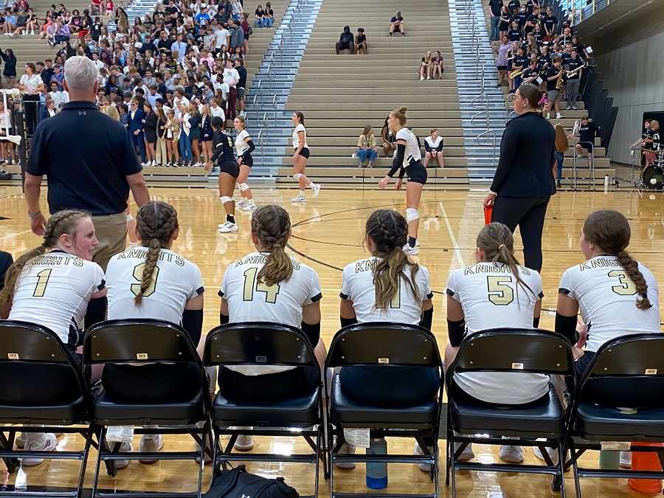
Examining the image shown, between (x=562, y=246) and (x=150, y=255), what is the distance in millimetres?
6243

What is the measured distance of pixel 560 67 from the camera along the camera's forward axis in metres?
16.7

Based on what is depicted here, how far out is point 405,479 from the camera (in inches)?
115

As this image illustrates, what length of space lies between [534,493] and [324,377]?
104 cm

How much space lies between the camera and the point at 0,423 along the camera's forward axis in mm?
2684

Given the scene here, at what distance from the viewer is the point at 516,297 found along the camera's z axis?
268cm

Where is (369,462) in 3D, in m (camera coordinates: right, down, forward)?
(0.15, 0.88, 2.67)

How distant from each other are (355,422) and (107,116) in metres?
2.38

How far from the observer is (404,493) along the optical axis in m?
2.82

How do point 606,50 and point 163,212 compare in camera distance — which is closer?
point 163,212

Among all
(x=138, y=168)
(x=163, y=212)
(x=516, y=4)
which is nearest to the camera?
(x=163, y=212)

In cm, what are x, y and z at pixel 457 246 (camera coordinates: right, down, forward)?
(156, -4, 804)

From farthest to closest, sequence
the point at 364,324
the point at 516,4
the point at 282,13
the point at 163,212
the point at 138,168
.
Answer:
the point at 282,13 > the point at 516,4 > the point at 138,168 > the point at 163,212 > the point at 364,324

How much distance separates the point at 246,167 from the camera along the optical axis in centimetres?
1005

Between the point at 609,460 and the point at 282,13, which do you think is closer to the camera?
the point at 609,460

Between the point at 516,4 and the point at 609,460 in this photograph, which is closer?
the point at 609,460

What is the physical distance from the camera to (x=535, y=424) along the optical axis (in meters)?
2.54

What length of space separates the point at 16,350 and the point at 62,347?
198 mm

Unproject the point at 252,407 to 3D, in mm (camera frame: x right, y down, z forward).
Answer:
(-319, 638, 2607)

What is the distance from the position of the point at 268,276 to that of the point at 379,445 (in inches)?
35.3

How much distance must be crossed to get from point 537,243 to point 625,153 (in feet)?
55.1

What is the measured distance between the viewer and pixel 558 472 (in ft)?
8.42

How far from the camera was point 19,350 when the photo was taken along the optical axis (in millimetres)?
2535
